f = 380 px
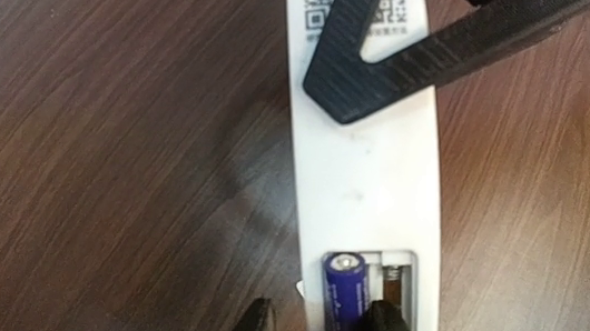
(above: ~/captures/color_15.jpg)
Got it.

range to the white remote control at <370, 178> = 3.4 inches
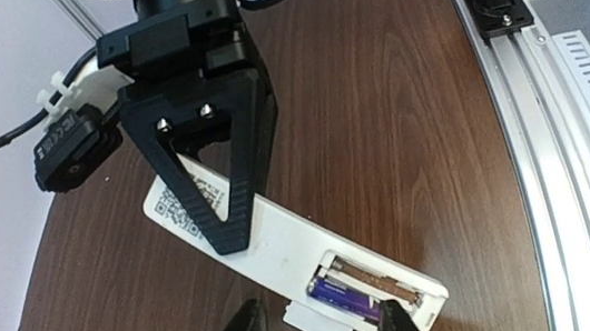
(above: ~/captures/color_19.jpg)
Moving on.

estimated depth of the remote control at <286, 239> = 6.3 inches
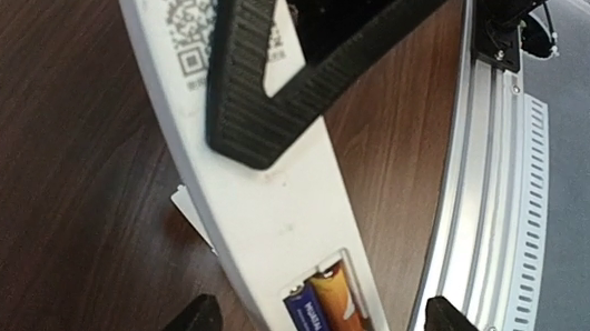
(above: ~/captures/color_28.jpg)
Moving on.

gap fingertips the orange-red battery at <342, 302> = 0.3 inches
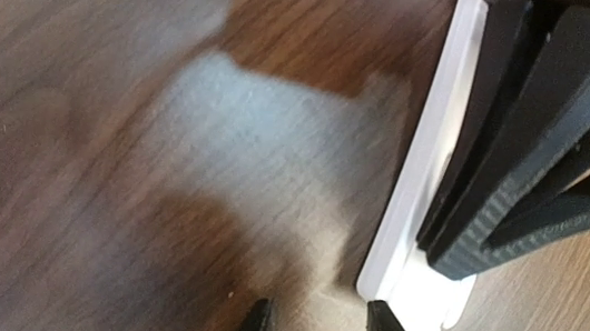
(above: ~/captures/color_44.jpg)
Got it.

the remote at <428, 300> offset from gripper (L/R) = right by 1.4 inches
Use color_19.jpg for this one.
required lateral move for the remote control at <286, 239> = left
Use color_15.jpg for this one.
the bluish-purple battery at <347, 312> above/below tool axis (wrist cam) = up by 0.5 inches
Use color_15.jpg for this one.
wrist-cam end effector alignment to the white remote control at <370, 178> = right by 0.4 inches; up by 1.5 inches
